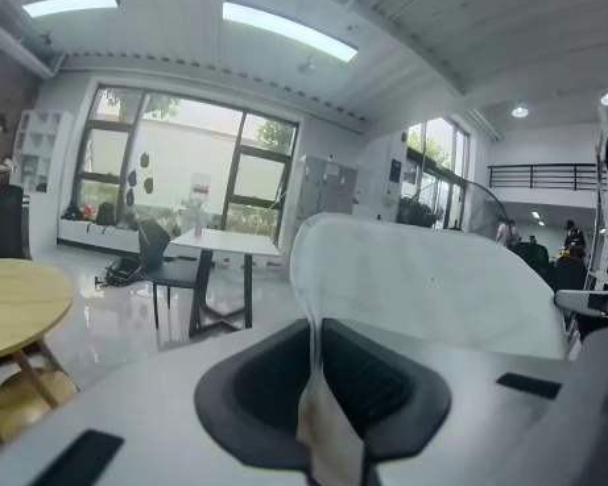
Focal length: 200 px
Operator: What is the true 3D distance from point <137, 195> to point <339, 194> (meters)? Reply in plain English.
Robot: Estimated: 3.44 m.
Operator: In this photo, does point <462, 119> lie less than 2 m from the point the shot was taken from? Answer yes or no.
Robot: No.
Operator: Of point <227, 131> and point <369, 140>, which is a longer way from the camera? Reply in plain English.
Robot: My answer is point <369, 140>.
Operator: how far away is point <339, 194> from the camera in this shot
(Unit: meters) Reply in plain English.
Robot: The camera is 3.19 m from point <339, 194>.
Operator: Report the depth value at point <137, 195>. (Unit: meters) Reply in plain English.
Robot: About 2.78 m.
Operator: How far apart are point <227, 131> and point <331, 104> in real space, point to point (meters)? Reply in plain English.
Robot: Roughly 1.95 m.
Operator: How far from the camera would you say point <331, 104> is (meters)? Reply in plain English.
Robot: Looks like 3.10 m.
Operator: I need to know if point <379, 133> is closer than 5 m to the camera. Answer yes or no.
Robot: Yes.
